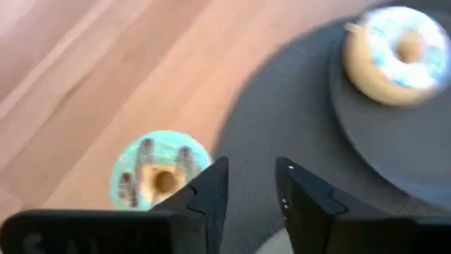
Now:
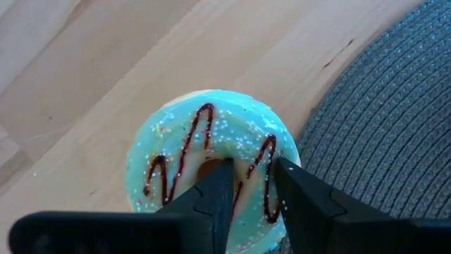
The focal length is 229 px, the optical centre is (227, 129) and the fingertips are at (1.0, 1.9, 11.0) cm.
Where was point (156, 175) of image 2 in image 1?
[126, 184]
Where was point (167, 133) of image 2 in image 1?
[126, 159]
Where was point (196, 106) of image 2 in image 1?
[139, 142]
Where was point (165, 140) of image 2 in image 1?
[126, 163]
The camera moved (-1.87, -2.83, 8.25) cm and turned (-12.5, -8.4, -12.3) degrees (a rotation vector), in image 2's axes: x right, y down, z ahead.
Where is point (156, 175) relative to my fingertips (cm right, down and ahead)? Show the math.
Same point in image 1: (126, 184)
Lens distortion: small
Corrected for the turn = (126, 184) rotated by (12.5, 8.4, 12.3) degrees = (162, 114)
Shift in y = 114 - 175 = -61 px
Pixels from centre = 114 - 129 = -15 px
Depth = (focal length * move down - pixels from centre * move ahead) / shift = (229 * (-2.83) - (-15) * 8.25) / (-61) = (-648.07 - (-123.75)) / (-61) = -524.32 / (-61) = 8.6 cm
Right of the camera = (x - centre x) * depth / focal length = (156 - 227) * 8.6 / 229 = -2.7 cm
Down from the camera = (y - centre y) * depth / focal length = (175 - 129) * 8.6 / 229 = 1.7 cm
Offset = (right, down, depth) - fingertips = (-2.7, 1.7, 8.6) - (1.0, 1.9, 11.0) = (-3.7, -0.2, -2.4) cm
Would closing now pinch that exact spot? maybe
